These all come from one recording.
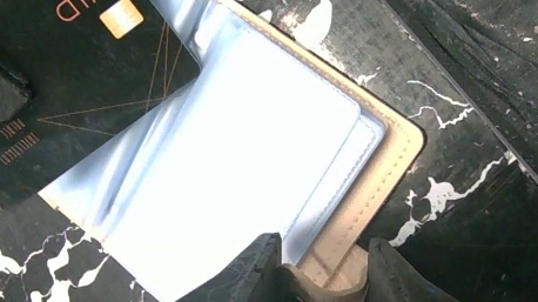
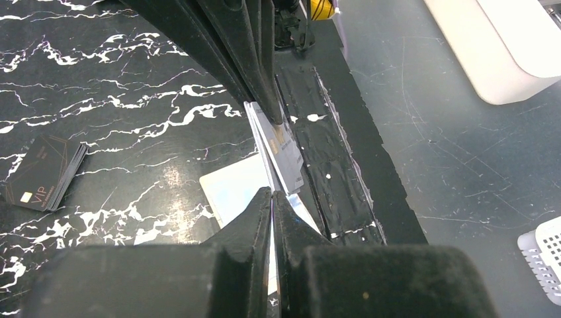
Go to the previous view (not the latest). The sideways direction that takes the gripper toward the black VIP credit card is left.
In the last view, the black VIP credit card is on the left.
